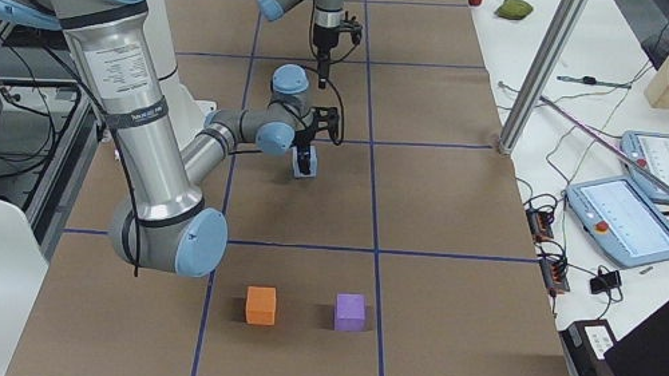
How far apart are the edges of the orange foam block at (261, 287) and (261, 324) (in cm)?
8.6
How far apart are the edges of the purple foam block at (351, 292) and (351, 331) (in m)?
0.09
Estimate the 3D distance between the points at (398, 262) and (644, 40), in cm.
158.8
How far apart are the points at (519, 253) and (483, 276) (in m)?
0.12
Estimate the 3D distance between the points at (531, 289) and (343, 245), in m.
0.46
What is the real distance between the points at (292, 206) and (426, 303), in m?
0.42
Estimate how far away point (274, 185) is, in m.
1.35
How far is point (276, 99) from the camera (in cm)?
108.1
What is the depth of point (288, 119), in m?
1.06
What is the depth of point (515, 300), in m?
1.15
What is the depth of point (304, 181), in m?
1.36
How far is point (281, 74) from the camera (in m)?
1.08
